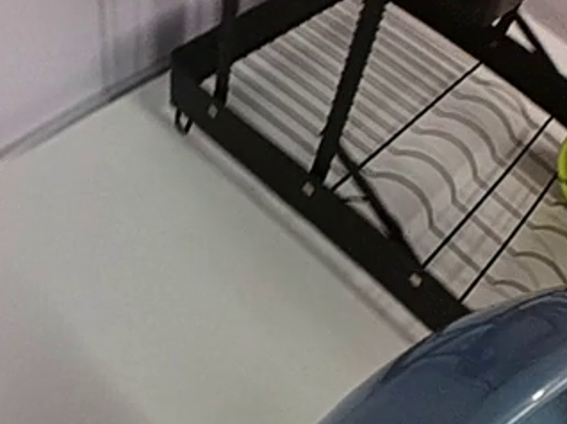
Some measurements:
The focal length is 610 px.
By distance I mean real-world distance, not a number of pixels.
point-to-point distance the spot at (156, 171)–the spot at (156, 109):
2.7 inches
real distance the spot at (484, 234) to the spot at (132, 129):
11.8 inches
the spot at (156, 171) camera range:
18.7 inches
